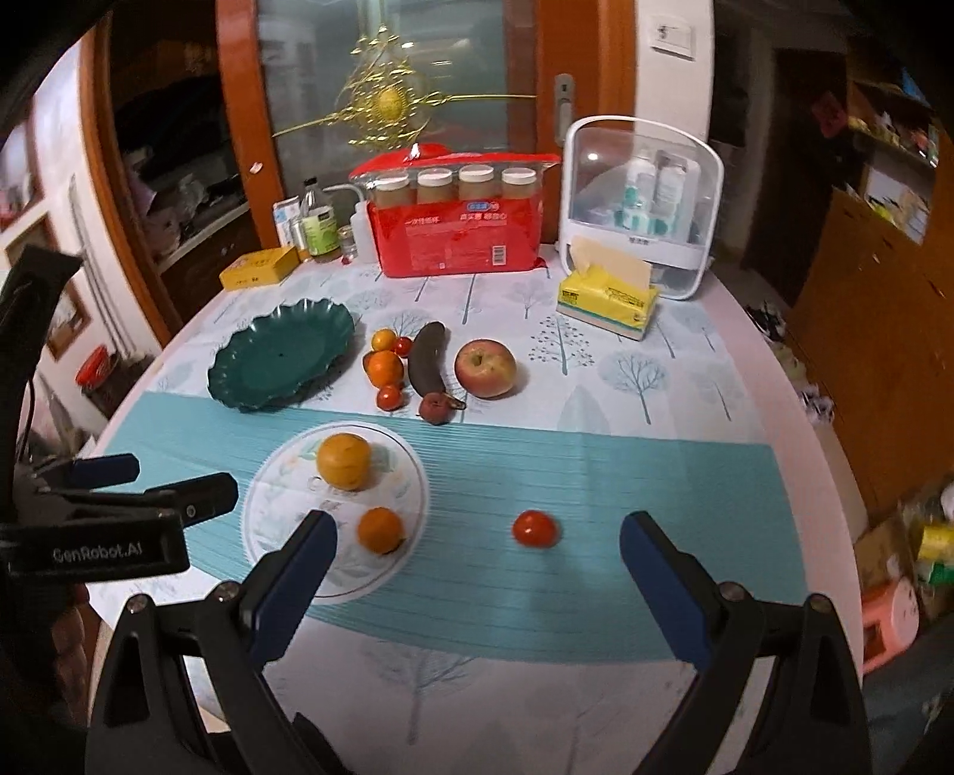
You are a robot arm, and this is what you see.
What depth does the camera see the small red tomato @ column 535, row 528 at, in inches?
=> I'd say 11.2 in.
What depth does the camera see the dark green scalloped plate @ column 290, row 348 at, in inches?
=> I'd say 19.6 in.
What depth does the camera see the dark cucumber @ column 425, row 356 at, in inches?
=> I'd say 16.8 in.
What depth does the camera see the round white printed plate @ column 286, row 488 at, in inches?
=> I'd say 13.5 in.
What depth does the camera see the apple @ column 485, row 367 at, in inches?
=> I'd say 15.0 in.
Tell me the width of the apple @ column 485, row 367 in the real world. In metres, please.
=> The apple @ column 485, row 367: about 0.067 m.
